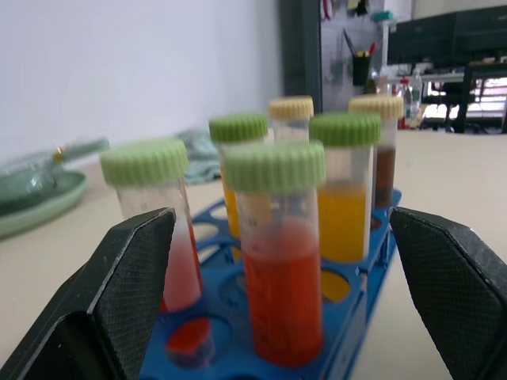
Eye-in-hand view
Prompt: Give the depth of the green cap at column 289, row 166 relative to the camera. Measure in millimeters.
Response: Looks like 95 mm.

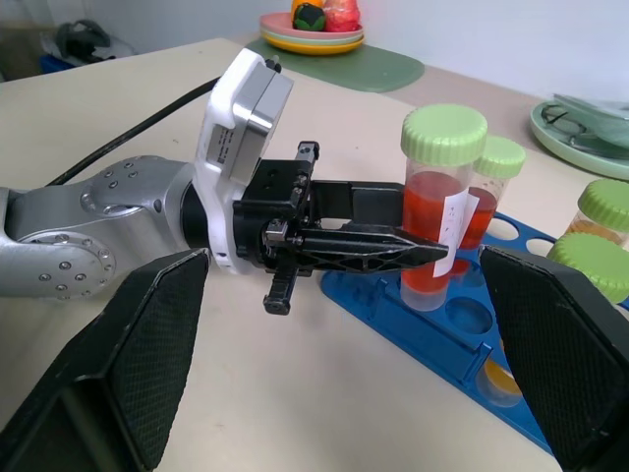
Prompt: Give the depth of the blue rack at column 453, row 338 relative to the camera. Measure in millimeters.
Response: Looks like 224 mm.

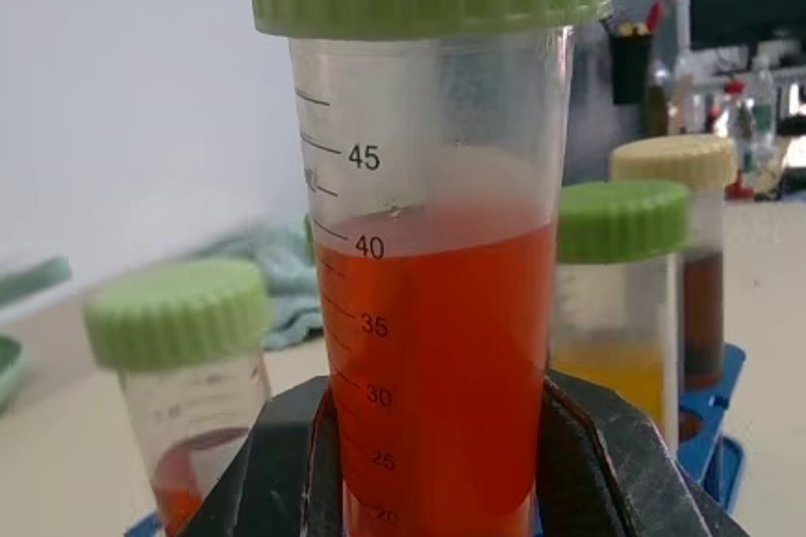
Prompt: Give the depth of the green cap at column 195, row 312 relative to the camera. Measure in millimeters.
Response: Looks like 130 mm.

